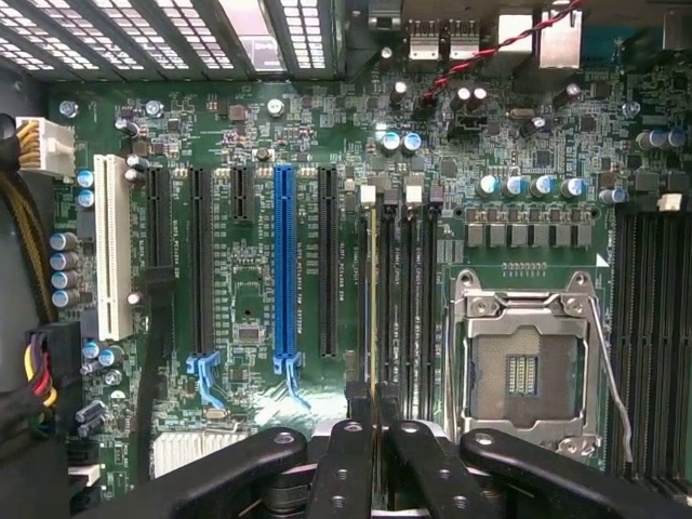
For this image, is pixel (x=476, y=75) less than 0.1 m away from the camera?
no

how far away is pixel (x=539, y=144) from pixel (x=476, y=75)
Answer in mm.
approximately 45 mm

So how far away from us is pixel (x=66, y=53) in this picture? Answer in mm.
approximately 175 mm

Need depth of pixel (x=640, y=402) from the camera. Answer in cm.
approximately 20.7 cm

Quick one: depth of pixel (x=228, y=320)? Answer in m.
approximately 0.210 m

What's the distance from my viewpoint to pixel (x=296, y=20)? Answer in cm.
approximately 14.9 cm

